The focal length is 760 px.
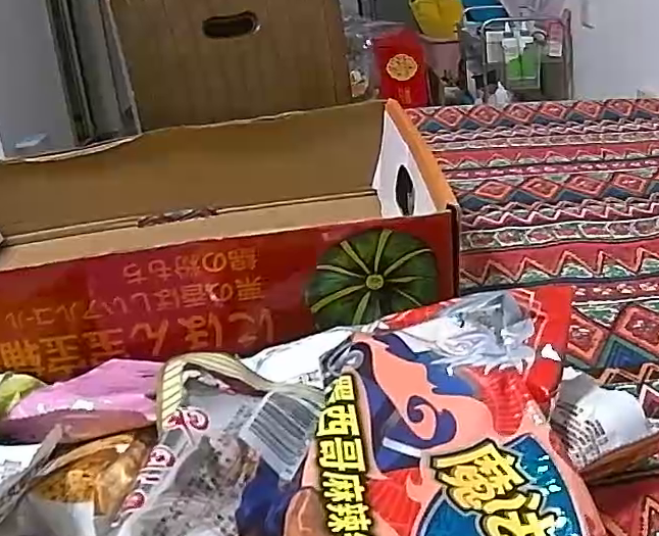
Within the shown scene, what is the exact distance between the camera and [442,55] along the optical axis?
2206mm

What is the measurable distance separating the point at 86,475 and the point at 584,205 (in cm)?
38.9

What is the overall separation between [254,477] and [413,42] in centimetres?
197.6

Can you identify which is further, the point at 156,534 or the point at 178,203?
the point at 178,203

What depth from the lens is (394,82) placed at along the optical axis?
197.5cm

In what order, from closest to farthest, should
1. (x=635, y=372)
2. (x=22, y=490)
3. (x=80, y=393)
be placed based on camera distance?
(x=22, y=490) < (x=80, y=393) < (x=635, y=372)

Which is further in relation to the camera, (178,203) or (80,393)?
(178,203)

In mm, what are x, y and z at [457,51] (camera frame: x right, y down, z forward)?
(386, -659, 2218)

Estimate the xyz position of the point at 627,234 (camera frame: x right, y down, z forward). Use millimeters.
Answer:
(188, -25, 455)

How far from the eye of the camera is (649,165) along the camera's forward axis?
0.57m

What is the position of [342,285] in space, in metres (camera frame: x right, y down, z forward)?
(0.006, 0.008, 0.332)

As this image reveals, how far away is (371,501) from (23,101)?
10.595 ft

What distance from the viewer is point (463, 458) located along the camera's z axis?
0.704 feet

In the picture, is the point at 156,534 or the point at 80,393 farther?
the point at 80,393

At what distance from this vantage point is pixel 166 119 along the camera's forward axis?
1252 millimetres

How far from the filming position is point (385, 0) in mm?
3001

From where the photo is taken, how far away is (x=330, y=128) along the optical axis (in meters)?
0.53

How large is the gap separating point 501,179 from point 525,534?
1.339 ft

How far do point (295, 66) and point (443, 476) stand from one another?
1152 mm

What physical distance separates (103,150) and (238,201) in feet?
0.34

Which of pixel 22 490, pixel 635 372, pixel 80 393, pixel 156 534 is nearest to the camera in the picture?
pixel 156 534

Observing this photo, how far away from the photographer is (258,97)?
1281 mm

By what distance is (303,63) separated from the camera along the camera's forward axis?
4.217 ft
